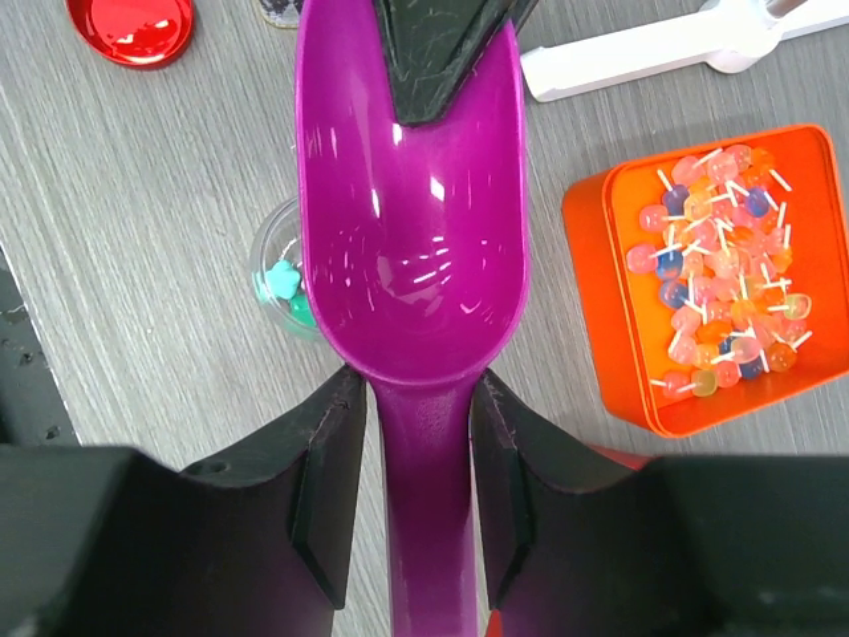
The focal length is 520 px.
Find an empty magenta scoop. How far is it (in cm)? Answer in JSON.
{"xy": [413, 239], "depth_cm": 15.3}
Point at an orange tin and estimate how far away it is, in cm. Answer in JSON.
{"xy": [593, 305], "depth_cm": 36.8}
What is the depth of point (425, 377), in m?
0.13
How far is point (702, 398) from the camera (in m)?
0.40
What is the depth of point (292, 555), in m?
0.07
